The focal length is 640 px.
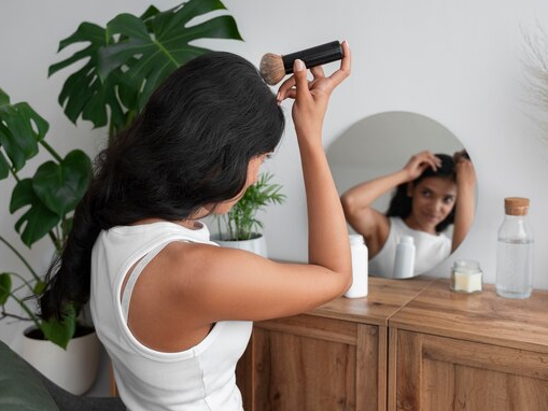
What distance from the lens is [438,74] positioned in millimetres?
1788

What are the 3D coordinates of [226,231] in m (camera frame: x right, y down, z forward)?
(-0.15, 0.09, 2.10)

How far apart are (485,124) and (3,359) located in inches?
51.7

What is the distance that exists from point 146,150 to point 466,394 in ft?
2.86

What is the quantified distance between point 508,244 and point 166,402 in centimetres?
97

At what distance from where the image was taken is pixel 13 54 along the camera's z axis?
2.58 meters

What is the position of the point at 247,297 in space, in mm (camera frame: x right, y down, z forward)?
(-43, 148, 1036)

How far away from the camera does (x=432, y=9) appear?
1.77 meters

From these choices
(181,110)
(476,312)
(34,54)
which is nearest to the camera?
(181,110)

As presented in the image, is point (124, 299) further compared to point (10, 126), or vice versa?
point (10, 126)

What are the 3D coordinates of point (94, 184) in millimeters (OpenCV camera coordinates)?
(-336, -39, 1194)

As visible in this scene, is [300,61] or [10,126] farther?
[10,126]

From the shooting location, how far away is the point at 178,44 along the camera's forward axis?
1.86 m

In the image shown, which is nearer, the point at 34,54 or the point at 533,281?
the point at 533,281

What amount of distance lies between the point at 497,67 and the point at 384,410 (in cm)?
93

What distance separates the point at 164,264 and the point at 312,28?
1148 millimetres

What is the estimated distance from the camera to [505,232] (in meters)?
1.66

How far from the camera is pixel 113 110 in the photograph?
6.68ft

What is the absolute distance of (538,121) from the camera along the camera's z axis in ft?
5.51

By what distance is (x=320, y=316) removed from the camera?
157cm

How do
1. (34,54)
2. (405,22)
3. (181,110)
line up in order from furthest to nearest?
1. (34,54)
2. (405,22)
3. (181,110)

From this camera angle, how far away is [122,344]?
1102 millimetres

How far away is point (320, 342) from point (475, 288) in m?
0.44
